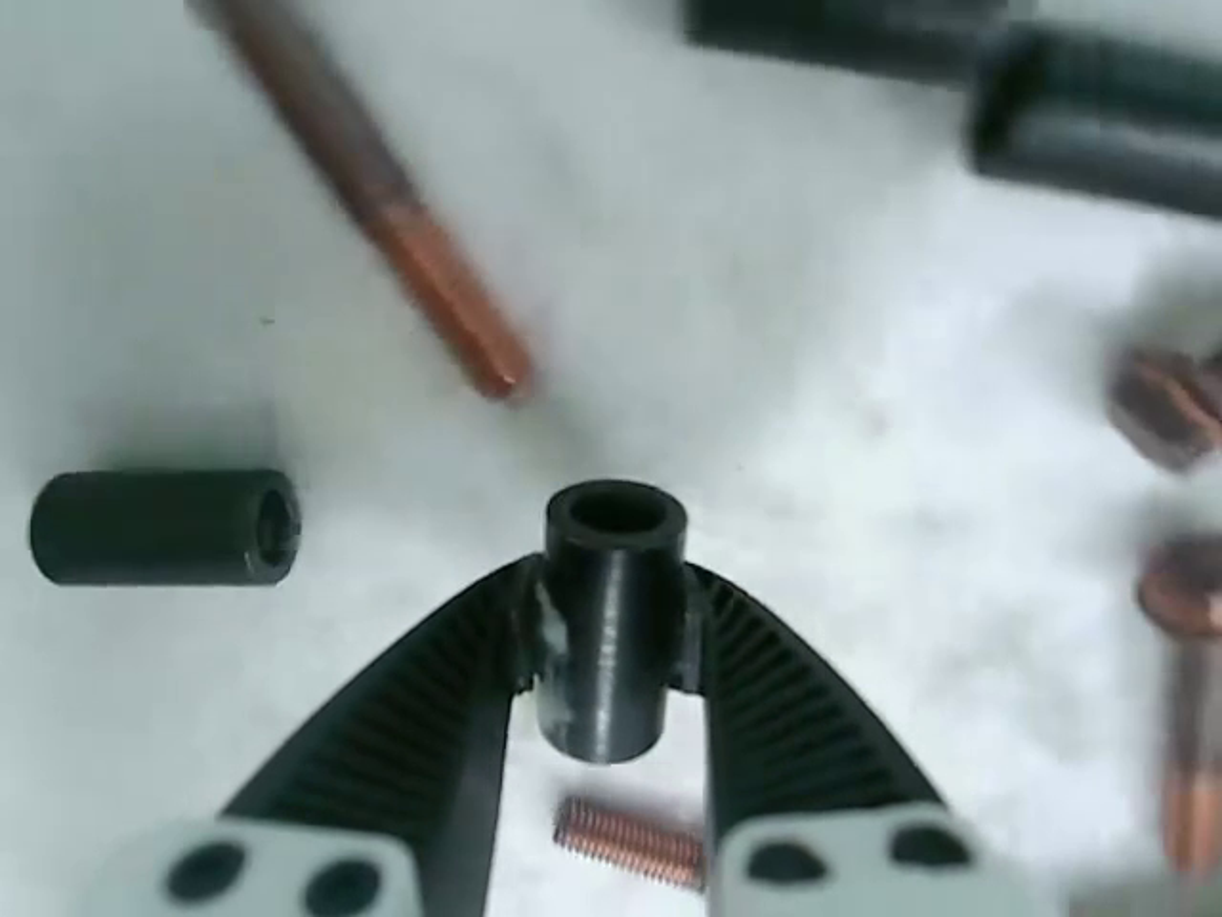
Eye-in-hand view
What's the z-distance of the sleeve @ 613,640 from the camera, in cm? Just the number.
10.8
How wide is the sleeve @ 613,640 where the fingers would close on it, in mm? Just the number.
25
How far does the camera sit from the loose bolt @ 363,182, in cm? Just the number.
10.4
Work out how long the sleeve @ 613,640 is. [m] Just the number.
0.038
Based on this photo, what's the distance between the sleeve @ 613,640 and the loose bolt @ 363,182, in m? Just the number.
0.064
